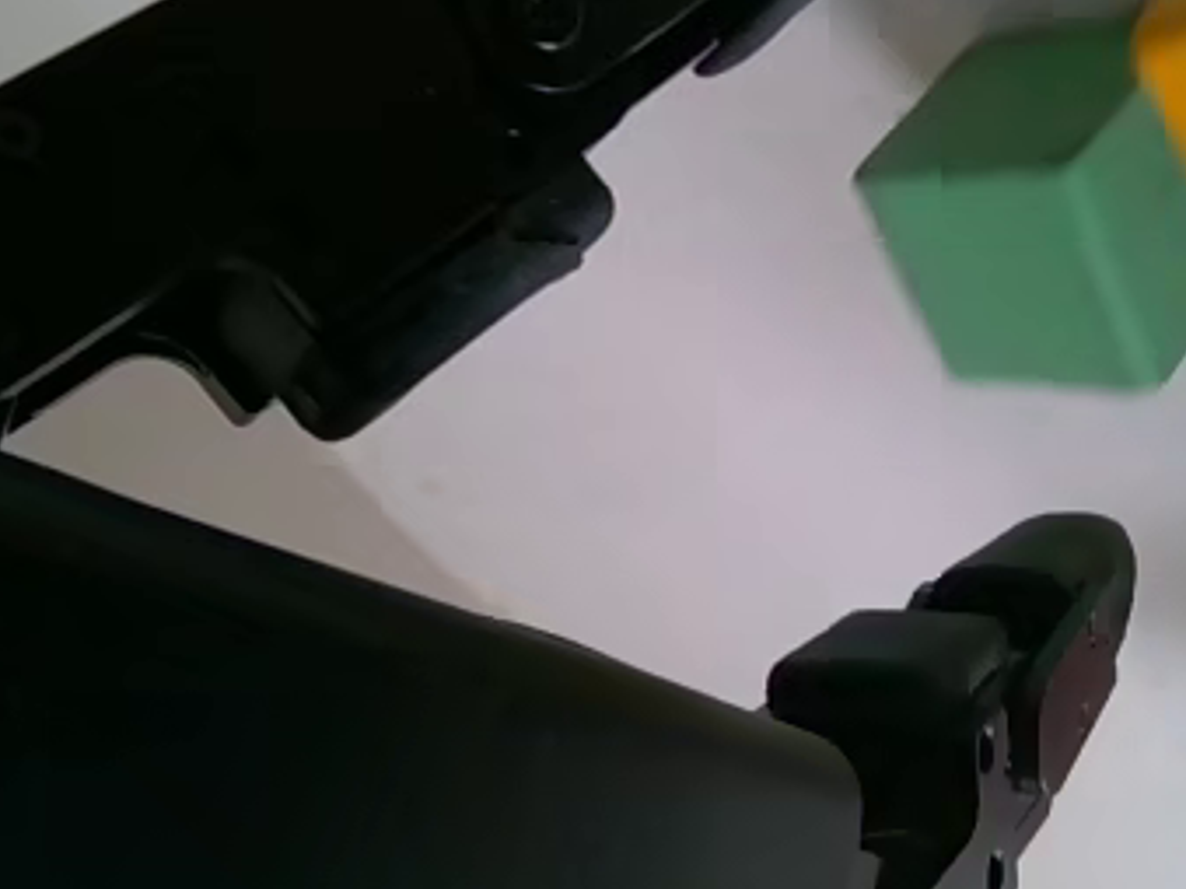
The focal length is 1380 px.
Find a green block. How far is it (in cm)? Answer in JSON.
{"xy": [1061, 253], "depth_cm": 23.0}
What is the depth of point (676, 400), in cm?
44.3
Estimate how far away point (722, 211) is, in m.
0.358
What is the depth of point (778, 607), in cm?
50.5
